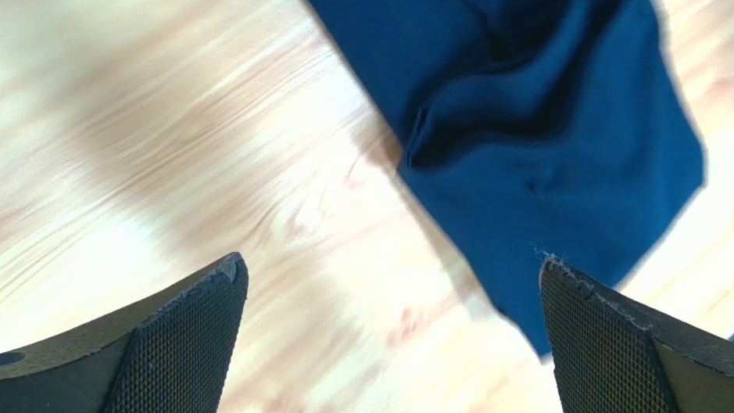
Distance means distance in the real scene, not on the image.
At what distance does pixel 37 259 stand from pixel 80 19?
0.106 meters

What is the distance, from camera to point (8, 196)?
0.718ft

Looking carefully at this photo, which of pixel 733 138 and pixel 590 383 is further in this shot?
pixel 733 138

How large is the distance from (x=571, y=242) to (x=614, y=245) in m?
0.033

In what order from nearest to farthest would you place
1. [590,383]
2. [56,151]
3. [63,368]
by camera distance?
[63,368] → [590,383] → [56,151]

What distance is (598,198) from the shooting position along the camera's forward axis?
0.304 meters

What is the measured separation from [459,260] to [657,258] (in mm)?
184

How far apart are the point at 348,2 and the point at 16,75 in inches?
5.52

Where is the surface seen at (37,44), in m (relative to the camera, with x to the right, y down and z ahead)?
(-0.129, -0.064, 0.204)

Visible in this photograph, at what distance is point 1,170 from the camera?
21.5 centimetres

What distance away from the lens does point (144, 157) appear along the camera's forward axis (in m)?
0.232

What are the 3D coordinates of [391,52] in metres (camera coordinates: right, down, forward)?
(0.012, -0.077, 0.253)

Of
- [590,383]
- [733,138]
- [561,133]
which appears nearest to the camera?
[590,383]

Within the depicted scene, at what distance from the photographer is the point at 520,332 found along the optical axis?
354 mm

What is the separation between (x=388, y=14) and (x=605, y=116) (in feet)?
0.475

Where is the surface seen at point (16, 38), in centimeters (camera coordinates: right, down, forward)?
(-13.5, -6.5, 20.1)

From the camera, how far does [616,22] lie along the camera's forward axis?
0.274 metres

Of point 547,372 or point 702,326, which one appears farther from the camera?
point 702,326

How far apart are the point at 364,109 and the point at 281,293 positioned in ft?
0.356

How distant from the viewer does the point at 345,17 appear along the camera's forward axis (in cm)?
23.9

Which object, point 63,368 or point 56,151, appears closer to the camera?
point 63,368

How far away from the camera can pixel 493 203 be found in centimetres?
29.9

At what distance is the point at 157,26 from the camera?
0.216m
